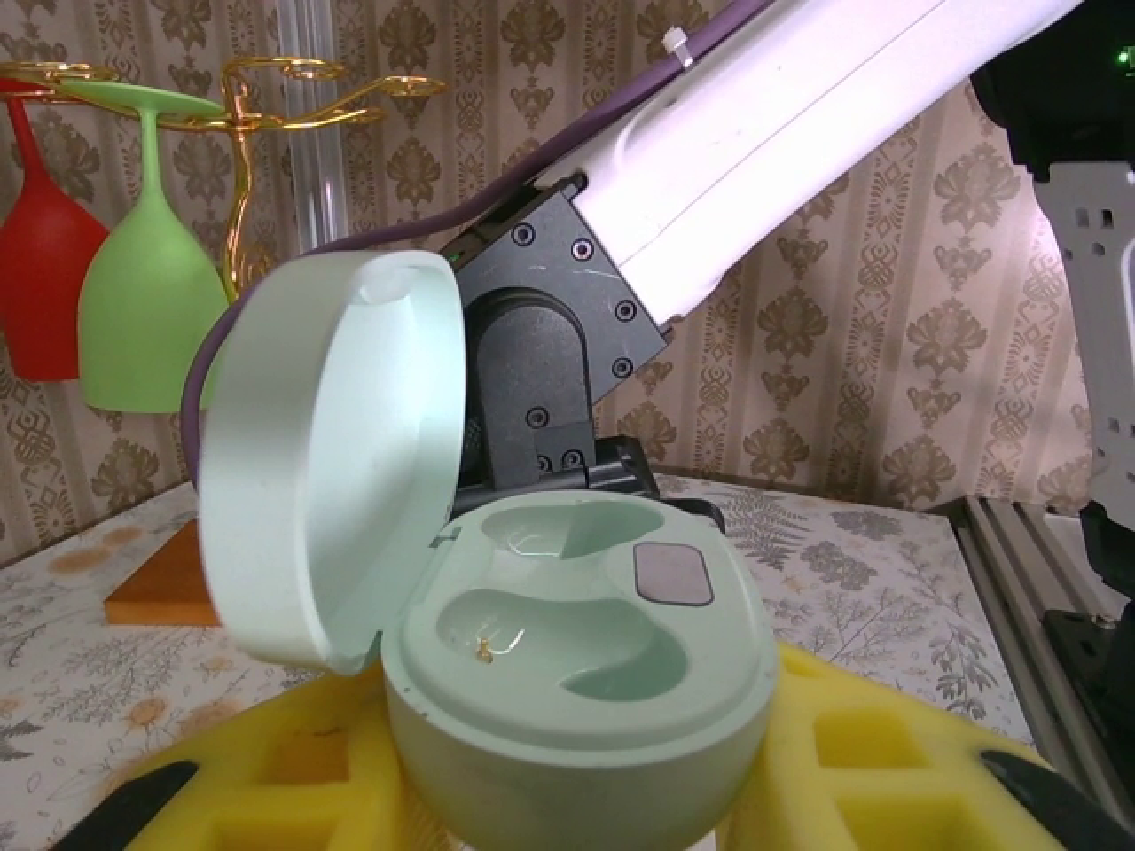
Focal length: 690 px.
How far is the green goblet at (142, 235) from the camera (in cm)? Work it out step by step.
Physical size ~ 16.8 cm
Endpoints: (141, 87), (144, 411)
Size in the image = sqrt((144 - 141)**2 + (411 - 87)**2) = 324 px
Depth = focal length * physical size / size in the image = 690 * 16.8 / 324 = 35.8 cm
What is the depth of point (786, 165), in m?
0.207
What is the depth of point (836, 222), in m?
0.649
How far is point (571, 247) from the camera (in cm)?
19.6
